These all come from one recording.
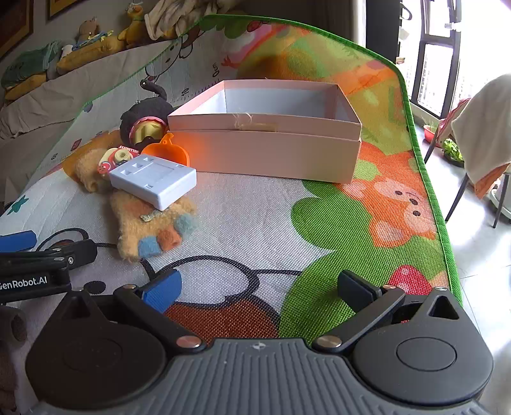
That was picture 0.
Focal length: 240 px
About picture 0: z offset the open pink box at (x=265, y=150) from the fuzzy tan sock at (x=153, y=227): 5.7 centimetres
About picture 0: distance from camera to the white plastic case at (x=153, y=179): 18.2 centimetres
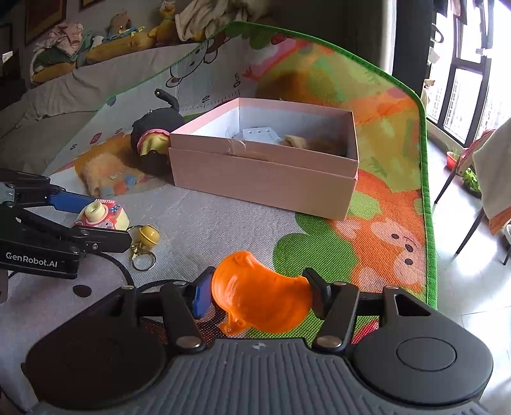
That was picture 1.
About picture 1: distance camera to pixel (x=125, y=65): 90.9 centimetres
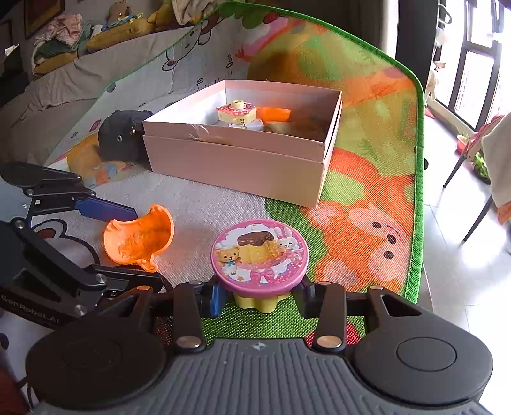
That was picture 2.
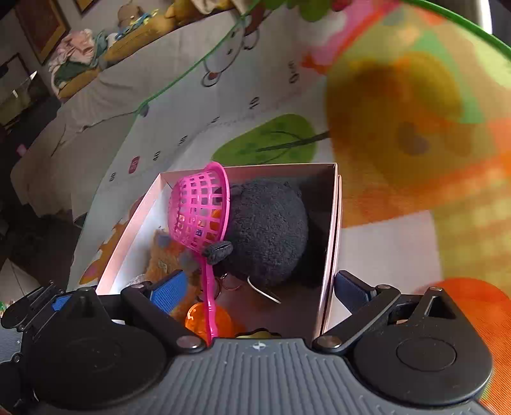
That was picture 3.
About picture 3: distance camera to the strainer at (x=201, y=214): 13.8 centimetres
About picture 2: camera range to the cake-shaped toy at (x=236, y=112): 29.8 centimetres
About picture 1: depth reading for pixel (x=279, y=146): 20.0 centimetres
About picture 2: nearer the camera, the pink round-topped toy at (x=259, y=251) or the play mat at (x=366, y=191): the pink round-topped toy
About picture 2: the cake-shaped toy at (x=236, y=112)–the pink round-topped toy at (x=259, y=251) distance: 23.8 centimetres
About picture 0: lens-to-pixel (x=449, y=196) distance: 116.4 centimetres
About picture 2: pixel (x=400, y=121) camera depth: 28.9 centimetres
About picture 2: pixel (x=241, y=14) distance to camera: 45.0 centimetres
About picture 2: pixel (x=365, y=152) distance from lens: 28.9 centimetres
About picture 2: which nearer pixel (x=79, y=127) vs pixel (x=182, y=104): pixel (x=182, y=104)
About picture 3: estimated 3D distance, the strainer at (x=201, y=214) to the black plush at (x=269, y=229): 4.4 centimetres
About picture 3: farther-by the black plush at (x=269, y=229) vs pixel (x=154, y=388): 11.5 centimetres
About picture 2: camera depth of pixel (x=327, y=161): 19.6 centimetres
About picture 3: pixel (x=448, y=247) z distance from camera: 15.4 centimetres
